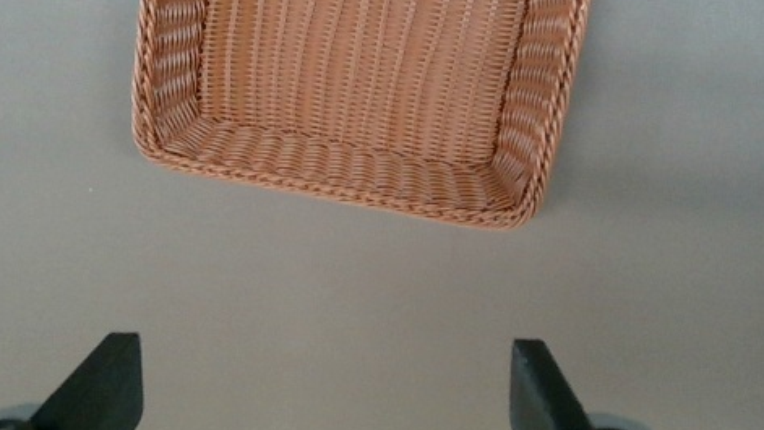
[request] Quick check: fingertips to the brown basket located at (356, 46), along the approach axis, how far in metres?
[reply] Roughly 0.398 metres.
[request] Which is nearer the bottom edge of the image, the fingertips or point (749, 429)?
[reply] Point (749, 429) is closer to the bottom edge than the fingertips.
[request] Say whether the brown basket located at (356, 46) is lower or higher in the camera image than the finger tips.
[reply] In the camera image, the brown basket located at (356, 46) appears higher than the finger tips.
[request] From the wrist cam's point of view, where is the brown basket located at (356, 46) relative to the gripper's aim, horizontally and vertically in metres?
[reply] You'd go 0.000 metres right and 0.106 metres up.
